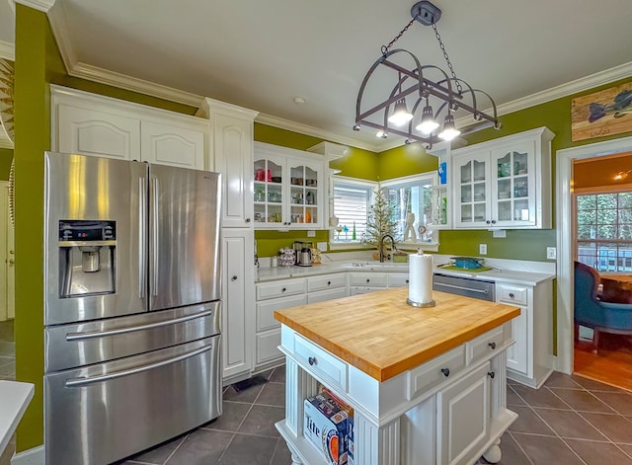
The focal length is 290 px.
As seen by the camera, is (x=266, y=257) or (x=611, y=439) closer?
(x=611, y=439)

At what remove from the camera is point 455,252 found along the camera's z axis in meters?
3.57

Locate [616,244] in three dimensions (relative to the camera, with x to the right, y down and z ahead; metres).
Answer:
(4.84, 0.19, 4.59)

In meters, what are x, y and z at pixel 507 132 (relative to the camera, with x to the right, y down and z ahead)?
(2.06, -1.08, 3.08)

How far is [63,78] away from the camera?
2234 mm

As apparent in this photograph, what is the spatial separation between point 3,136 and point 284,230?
3.74 m

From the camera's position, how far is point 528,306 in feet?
8.07

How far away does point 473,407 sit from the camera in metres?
1.43

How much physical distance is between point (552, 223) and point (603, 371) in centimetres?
153

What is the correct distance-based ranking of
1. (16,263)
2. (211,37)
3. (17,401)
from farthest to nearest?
(211,37) > (16,263) > (17,401)

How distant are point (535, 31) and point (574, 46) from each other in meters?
0.44

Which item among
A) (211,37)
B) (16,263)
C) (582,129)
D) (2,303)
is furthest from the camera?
(2,303)

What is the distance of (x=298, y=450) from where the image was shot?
4.86 feet

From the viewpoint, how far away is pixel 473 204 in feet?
10.3

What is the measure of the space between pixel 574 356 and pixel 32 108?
197 inches

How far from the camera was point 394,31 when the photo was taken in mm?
1899

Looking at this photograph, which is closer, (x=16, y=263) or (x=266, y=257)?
(x=16, y=263)

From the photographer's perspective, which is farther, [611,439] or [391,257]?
[391,257]

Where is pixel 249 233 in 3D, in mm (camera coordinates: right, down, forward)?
(-618, 9, 2643)

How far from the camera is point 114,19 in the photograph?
1819 mm

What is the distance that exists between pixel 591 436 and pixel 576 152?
2.32 m

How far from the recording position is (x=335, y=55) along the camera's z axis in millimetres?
2184

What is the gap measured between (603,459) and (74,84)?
4.55m
